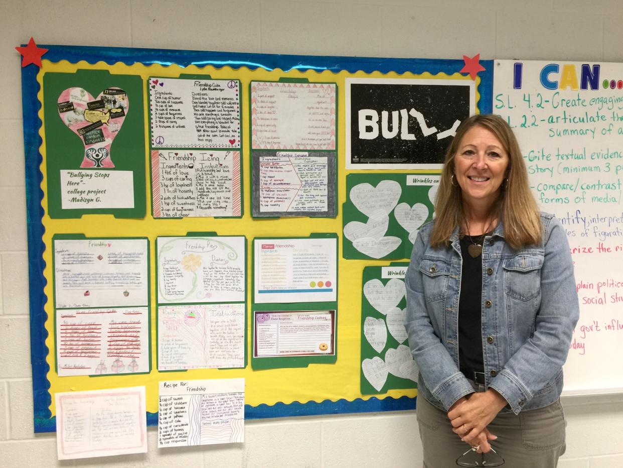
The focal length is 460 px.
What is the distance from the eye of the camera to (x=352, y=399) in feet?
5.52

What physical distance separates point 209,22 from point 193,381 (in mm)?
1238

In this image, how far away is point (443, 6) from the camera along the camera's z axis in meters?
1.63

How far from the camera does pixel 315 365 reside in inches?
65.2

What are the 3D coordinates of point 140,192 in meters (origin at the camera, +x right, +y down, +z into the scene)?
(-0.58, -0.14, 1.54)

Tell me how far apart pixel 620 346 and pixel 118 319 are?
6.11 feet

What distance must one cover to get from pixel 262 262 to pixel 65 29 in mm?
1005

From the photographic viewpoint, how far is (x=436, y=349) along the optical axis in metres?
1.33

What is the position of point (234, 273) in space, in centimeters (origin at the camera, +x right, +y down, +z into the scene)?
(-27, 14, 160)

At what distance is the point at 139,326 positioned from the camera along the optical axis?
1.58 meters

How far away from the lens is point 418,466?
68.2 inches

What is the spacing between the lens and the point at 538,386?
1.24 meters

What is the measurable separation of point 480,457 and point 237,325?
0.88 m

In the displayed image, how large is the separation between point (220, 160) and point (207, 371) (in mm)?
742

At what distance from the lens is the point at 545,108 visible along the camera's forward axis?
1687mm

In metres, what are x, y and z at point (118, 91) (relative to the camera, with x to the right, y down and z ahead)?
(-0.64, -0.47, 1.52)

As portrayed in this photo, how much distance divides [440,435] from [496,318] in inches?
16.5

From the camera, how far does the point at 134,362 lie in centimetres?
158
